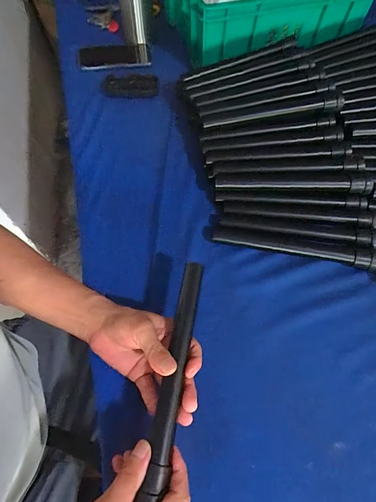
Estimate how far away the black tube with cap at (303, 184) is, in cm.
50.5
